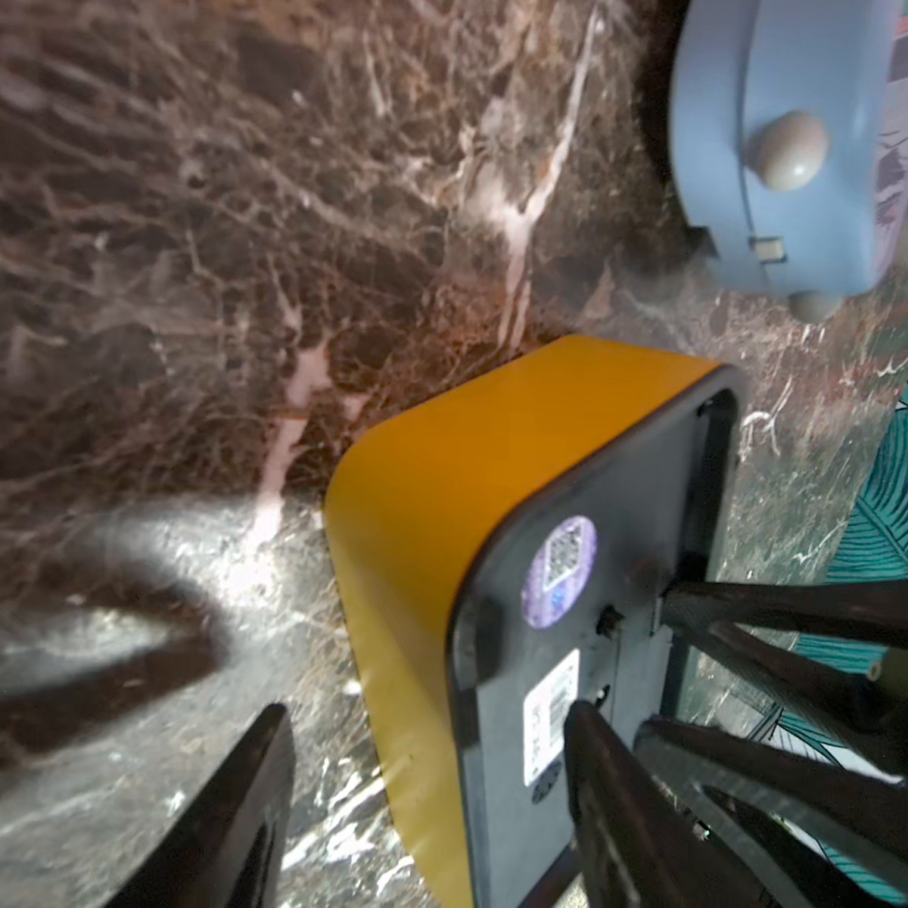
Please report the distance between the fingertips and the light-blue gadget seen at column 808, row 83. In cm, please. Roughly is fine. I estimate 14 centimetres.
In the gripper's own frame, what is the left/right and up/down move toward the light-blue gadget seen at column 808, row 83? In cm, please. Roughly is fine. Go 7 centimetres to the right and 10 centimetres up.
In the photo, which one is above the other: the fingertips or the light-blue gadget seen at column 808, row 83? In the photo, the light-blue gadget seen at column 808, row 83 is above the fingertips.
